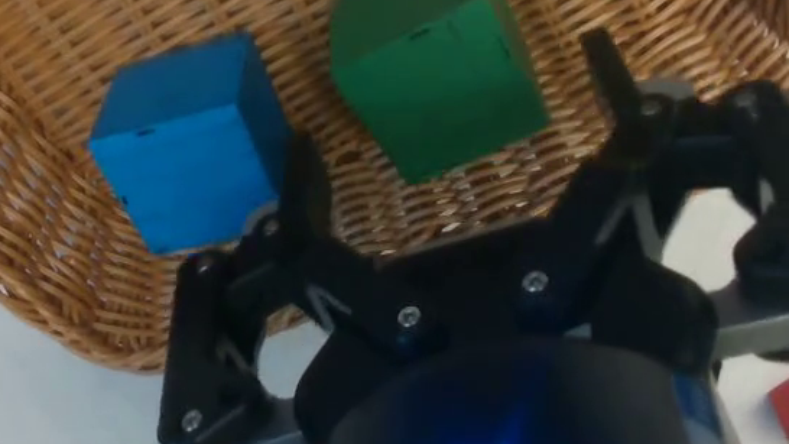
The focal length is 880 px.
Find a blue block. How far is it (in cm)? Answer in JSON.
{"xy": [194, 143], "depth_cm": 27.3}
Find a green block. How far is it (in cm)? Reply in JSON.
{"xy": [437, 57], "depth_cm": 25.7}
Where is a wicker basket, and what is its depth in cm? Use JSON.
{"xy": [22, 75], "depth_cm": 32.0}
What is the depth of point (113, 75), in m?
0.318
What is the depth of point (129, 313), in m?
0.351
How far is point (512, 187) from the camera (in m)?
0.301
